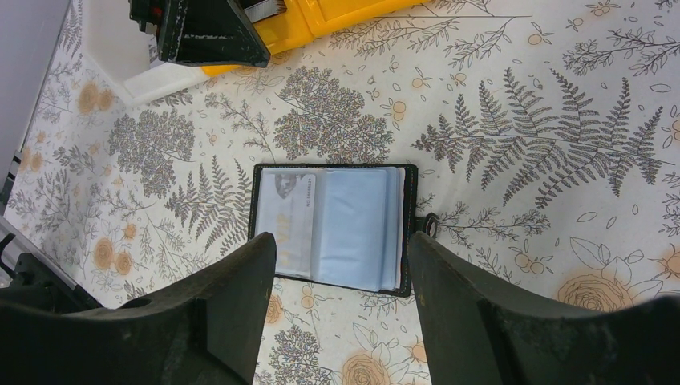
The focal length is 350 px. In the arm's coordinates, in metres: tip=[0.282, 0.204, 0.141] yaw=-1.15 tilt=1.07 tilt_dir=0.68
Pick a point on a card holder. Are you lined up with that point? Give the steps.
Card holder: at (355, 186)
Going straight down, the gripper lands at: (416, 240)
Error right in the picture: about -0.047 m
Error up in the picture: about 0.045 m
Picture right, in the arm's axes = (cos(yaw), sin(yaw)) = (cos(-1.15), sin(-1.15)) = (0.408, -0.913)
Picture up, in the arm's axes = (-sin(yaw), cos(yaw)) = (0.913, 0.408)
Move = error right * picture right + error up * picture up = -0.047 * (0.408, -0.913) + 0.045 * (0.913, 0.408) = (0.022, 0.061) m
Goal = tip + move = (0.282, 0.204) + (0.022, 0.061) = (0.304, 0.265) m
Distance to move = sqrt(0.022^2 + 0.061^2) = 0.065 m
Lined up (within 0.02 m)? 0.065 >= 0.02, so no
